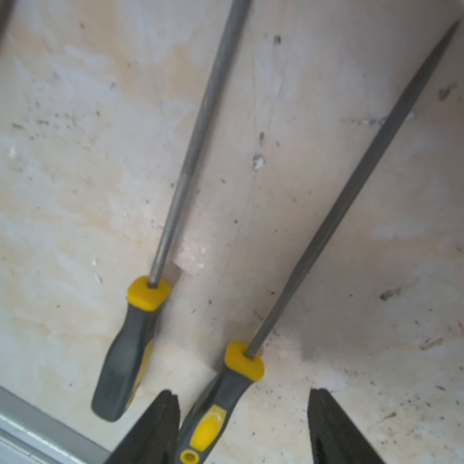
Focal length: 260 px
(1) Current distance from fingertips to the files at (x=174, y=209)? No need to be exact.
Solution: 7 cm
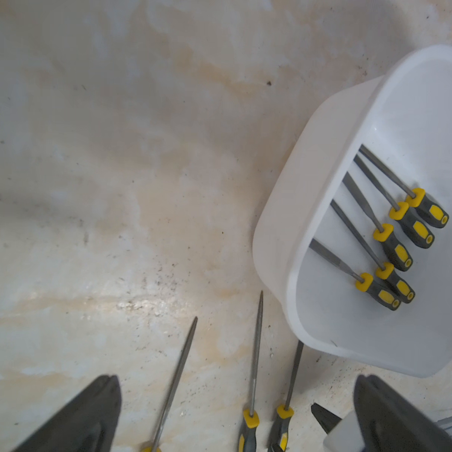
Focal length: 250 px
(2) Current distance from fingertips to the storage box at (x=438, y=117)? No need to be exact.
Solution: 20 cm
